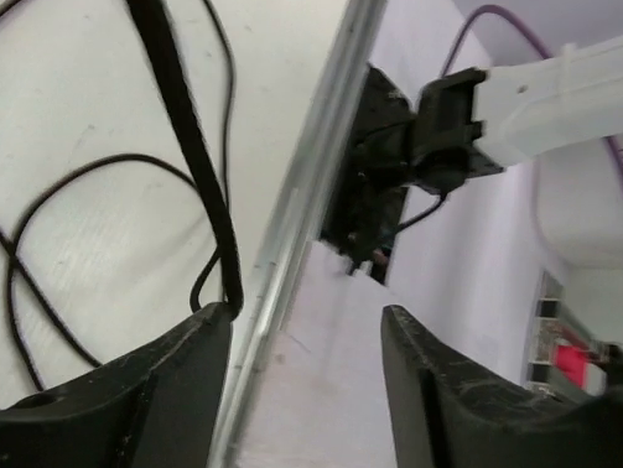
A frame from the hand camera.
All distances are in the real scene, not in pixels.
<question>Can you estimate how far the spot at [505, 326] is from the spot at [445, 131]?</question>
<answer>Straight line: 36.5cm.</answer>
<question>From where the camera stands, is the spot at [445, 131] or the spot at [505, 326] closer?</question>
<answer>The nearer one is the spot at [445, 131].</answer>
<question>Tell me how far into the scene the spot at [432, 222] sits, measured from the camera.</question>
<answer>About 55.5cm from the camera.</answer>
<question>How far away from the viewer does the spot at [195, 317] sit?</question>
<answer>Its depth is about 13.0cm.</answer>
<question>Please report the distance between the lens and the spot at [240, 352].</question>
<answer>I'd estimate 36.9cm.</answer>
